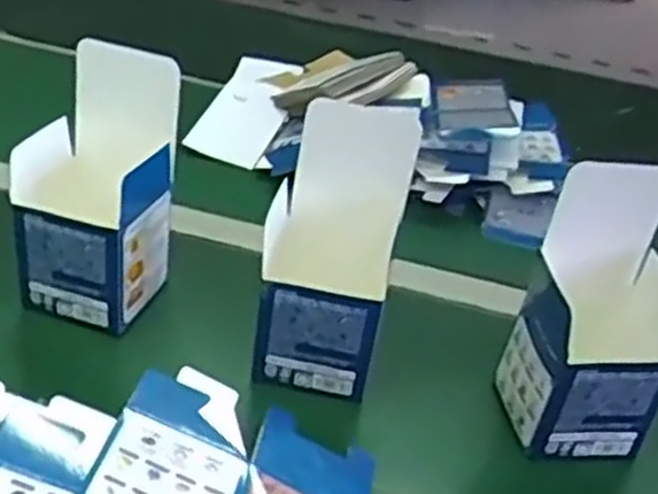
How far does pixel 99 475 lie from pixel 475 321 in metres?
0.351

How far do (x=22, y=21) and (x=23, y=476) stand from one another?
1252mm

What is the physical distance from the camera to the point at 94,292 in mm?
603

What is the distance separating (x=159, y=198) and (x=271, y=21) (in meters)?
0.678

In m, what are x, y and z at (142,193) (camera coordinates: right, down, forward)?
(-0.129, -0.037, 0.593)

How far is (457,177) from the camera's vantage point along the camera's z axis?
79.9 centimetres

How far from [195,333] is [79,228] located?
13.4 cm

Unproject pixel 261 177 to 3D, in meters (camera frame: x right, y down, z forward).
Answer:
(-0.065, -0.067, 0.821)

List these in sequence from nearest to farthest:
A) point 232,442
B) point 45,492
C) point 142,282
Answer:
point 45,492 → point 232,442 → point 142,282

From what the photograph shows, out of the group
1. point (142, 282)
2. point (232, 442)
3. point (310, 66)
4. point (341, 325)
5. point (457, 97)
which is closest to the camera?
point (232, 442)

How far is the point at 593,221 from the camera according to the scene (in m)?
0.584

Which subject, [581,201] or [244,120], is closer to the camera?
[581,201]

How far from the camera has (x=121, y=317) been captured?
615 millimetres

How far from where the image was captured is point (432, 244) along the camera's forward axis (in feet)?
2.513

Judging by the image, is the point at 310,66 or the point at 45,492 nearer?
the point at 45,492

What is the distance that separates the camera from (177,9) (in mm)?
1314

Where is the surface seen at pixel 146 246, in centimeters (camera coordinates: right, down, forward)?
(-13.1, 0.0, 61.5)

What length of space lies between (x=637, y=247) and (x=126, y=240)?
35.1cm

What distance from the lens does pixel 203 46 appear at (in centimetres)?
133.5

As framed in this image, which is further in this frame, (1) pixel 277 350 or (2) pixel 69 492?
(1) pixel 277 350

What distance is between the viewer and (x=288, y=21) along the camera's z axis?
1.216m

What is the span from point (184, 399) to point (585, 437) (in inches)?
10.35

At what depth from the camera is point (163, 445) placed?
47.7cm
